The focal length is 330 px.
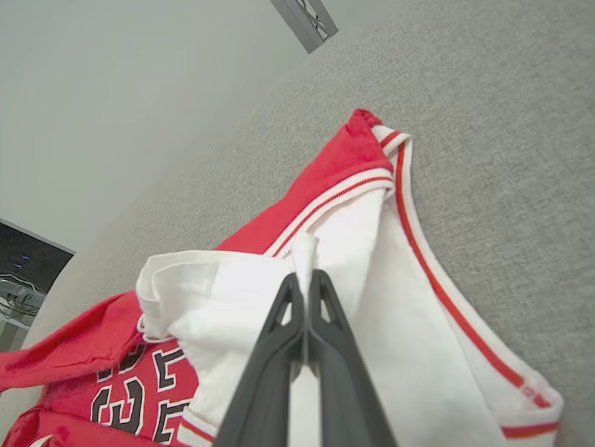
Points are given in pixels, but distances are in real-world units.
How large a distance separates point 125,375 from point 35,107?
74.2cm

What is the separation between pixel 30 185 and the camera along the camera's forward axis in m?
0.874

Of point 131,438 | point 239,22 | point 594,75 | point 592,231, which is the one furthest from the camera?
point 239,22

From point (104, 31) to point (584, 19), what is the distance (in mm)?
716

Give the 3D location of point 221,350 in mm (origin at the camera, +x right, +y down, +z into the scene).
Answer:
(-37, 61, 155)

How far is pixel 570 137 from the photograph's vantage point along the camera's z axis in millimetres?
130

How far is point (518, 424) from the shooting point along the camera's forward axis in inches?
3.62

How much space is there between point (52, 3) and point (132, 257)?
1.734 feet

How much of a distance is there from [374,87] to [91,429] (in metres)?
0.317

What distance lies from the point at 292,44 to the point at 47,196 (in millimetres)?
764

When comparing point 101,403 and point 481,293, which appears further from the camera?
point 101,403

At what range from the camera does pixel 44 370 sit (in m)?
0.274

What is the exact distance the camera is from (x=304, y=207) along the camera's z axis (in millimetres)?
172

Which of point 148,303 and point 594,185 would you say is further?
point 148,303

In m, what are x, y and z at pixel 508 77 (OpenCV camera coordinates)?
(0.104, -0.072, 0.165)

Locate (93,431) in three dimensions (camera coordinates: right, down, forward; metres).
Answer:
(-0.147, 0.149, 0.223)

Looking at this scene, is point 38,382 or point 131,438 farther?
point 38,382

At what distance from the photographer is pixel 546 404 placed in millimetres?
92

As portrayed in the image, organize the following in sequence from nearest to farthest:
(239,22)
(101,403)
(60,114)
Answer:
(101,403)
(239,22)
(60,114)

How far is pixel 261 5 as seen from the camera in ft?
1.960

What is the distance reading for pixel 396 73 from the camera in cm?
22.7

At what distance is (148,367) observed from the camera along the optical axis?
0.224 metres
